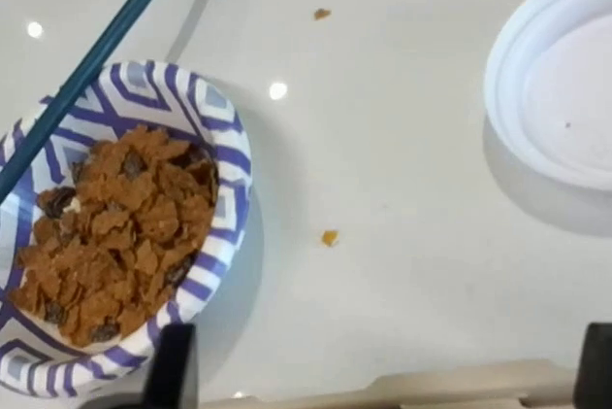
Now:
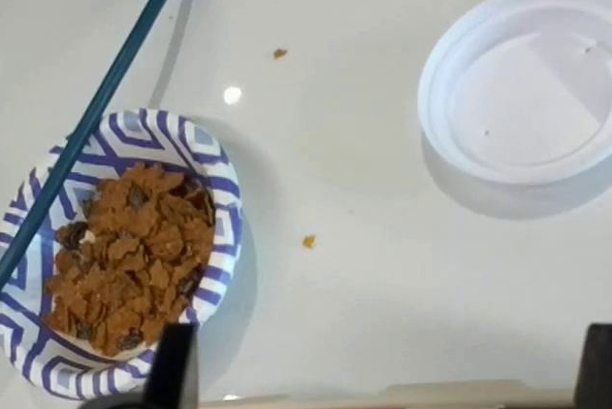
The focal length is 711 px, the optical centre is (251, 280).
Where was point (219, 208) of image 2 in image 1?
[224, 184]
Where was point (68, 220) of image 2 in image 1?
[54, 183]
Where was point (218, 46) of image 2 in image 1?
[252, 0]
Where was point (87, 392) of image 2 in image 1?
[39, 387]
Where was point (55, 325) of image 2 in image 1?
[22, 304]
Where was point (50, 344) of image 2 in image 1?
[11, 324]
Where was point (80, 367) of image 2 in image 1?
[38, 356]
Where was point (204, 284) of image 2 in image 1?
[193, 273]
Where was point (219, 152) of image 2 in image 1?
[233, 118]
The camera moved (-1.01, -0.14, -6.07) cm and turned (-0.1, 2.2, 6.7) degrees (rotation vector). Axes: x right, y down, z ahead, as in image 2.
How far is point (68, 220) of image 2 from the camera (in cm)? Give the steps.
Match in image 1: (54, 183)
Lens distortion: small
With the camera's turn undone = (54, 183) rotated by (0.1, -2.2, -6.7) degrees = (14, 206)
Shift in x = 14 - 68 = -54 px
Pixels from centre = 14 - 251 = -237 px
Depth = (focal length * move right - pixels from centre * move ahead) / shift = (711 * (-1.01) - (-237) * (-6.07)) / (-54) = (-718.11 - 1438.59) / (-54) = -2156.7 / (-54) = 39.9 cm
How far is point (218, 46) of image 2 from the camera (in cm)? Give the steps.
Match in image 1: (252, 0)
Lens distortion: small
With the camera's turn undone = (252, 0) rotated by (0.1, -2.2, -6.7) degrees = (192, 2)
Shift in y = 2 - 46 = -44 px
Pixels from centre = 2 - 280 = -278 px
Depth = (focal length * move down - pixels from centre * move ahead) / shift = (711 * (-0.14) - (-278) * (-6.07)) / (-44) = (-99.54 - 1687.46) / (-44) = -1787 / (-44) = 40.6 cm
